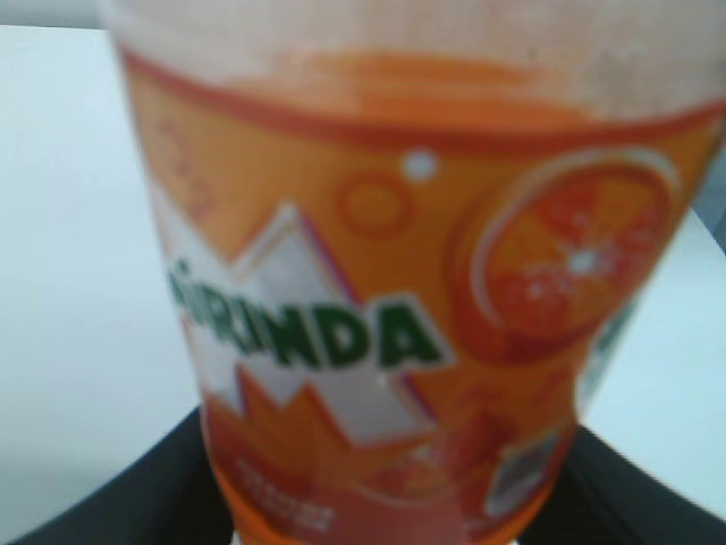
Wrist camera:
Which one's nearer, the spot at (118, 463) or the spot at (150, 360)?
The spot at (118, 463)
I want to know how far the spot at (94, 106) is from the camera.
370 millimetres
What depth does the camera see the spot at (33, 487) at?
172 millimetres
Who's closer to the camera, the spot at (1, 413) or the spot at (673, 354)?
The spot at (1, 413)
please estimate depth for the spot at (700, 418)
206 millimetres
